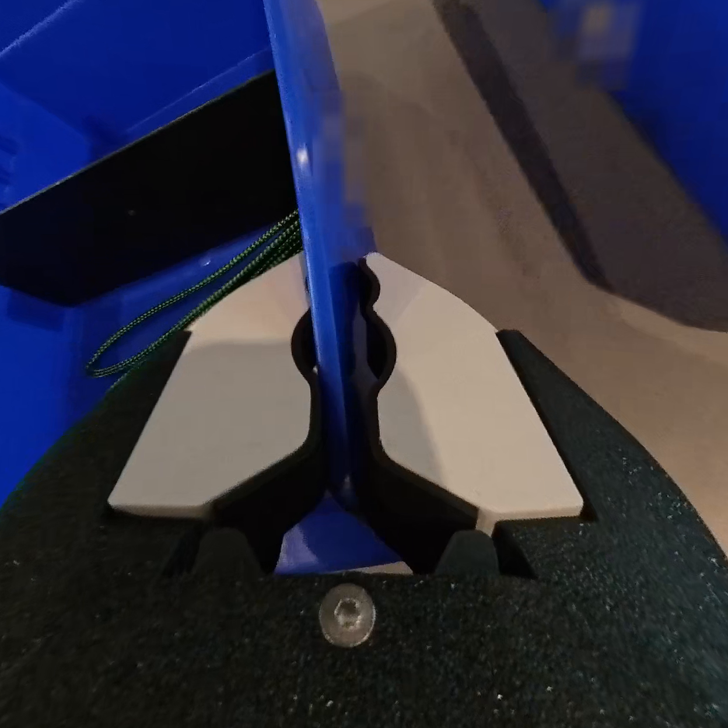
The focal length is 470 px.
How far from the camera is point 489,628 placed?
5.3 centimetres

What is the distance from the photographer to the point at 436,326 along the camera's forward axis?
3.76 inches

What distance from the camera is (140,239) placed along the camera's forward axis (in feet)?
0.712

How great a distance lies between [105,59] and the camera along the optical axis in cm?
24.8

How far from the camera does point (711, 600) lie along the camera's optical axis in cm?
6.0

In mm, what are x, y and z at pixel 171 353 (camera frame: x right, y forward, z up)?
(-36, 88, 3)

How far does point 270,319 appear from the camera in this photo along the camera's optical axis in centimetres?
9.6

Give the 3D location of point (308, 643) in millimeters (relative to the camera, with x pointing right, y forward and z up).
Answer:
(-6, 51, -26)

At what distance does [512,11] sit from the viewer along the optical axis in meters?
0.245

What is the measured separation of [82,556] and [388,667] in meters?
0.038

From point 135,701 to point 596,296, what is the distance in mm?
198

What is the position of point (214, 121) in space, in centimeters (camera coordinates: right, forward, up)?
(-5.5, 15.9, 9.2)

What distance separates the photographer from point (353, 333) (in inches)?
4.58

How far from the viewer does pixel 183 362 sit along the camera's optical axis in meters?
0.086
